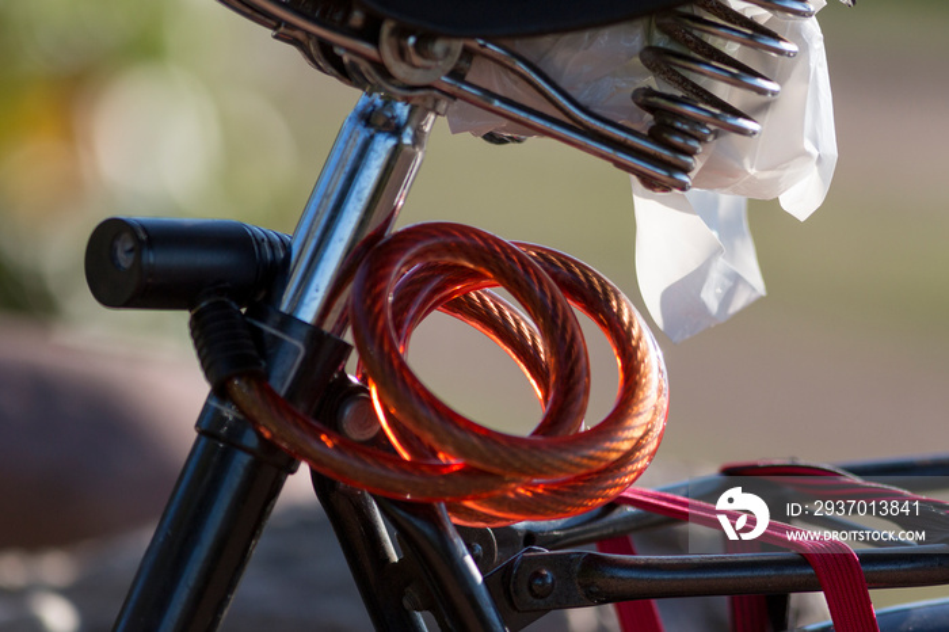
The distance separating the spot at 355,174 and the metal tube at pixel 353,201 is roughly 1.0 cm.
Measured in 3D, the distance from the black cylindrical handle at pixel 180,261 to the coiled cable lock at pixel 449,434 is 11.5 cm.
From where the picture was taken, the black cylindrical handle at pixel 180,261 is about 59.6 cm away.
The z-distance from the camera to the metal tube at pixel 353,201 is 60.4 cm.
When the spot at 355,174 and the spot at 664,227 are compared by distance to the camera, the closer is the spot at 355,174.
